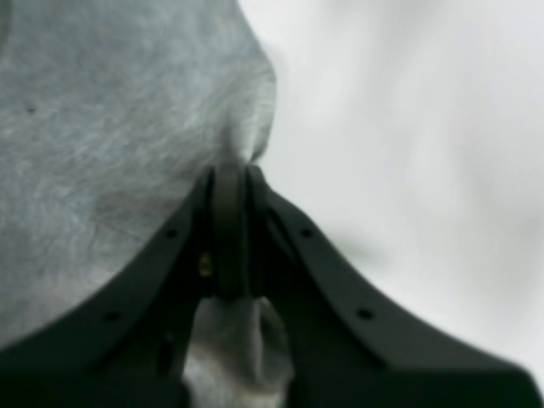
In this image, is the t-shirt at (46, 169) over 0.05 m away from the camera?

yes

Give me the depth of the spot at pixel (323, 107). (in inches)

5.4 in

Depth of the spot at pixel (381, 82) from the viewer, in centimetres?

13.8 cm

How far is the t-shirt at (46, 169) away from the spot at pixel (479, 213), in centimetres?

18.1 cm

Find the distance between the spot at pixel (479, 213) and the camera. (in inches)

5.4 in

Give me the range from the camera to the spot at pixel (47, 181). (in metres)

0.121 m

